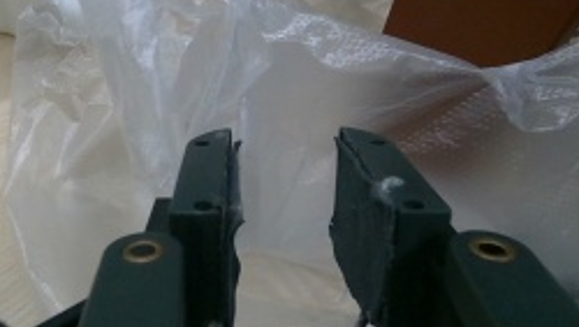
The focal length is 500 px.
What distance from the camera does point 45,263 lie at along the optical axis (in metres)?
0.177

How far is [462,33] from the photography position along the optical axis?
0.149 m

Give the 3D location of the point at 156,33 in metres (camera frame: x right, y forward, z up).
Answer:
(-0.039, 0.142, 0.038)

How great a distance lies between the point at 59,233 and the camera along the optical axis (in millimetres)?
183

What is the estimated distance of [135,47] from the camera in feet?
0.471

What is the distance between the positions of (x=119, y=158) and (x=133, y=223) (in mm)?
27

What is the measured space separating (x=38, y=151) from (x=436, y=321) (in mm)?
175

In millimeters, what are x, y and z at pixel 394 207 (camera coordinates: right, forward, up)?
(15, 74, -6)

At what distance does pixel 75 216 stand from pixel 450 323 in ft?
0.502

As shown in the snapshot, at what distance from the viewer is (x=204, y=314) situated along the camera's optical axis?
0.080 meters

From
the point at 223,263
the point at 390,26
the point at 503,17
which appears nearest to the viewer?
the point at 223,263

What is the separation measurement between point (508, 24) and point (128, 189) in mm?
138

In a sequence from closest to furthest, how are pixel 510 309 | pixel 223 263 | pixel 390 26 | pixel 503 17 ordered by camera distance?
1. pixel 510 309
2. pixel 223 263
3. pixel 503 17
4. pixel 390 26

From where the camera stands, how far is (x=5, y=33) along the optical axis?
0.809 feet

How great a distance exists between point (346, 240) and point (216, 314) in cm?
2.8

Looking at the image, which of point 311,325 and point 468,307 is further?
point 311,325

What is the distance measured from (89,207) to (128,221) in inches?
0.67

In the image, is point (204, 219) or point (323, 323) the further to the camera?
point (323, 323)

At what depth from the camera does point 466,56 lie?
0.501 feet

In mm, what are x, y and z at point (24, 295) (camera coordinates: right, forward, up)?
(-92, 170, -46)

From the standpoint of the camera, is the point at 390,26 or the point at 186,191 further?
the point at 390,26

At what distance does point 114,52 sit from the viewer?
14.6 centimetres

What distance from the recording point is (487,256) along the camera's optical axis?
69mm
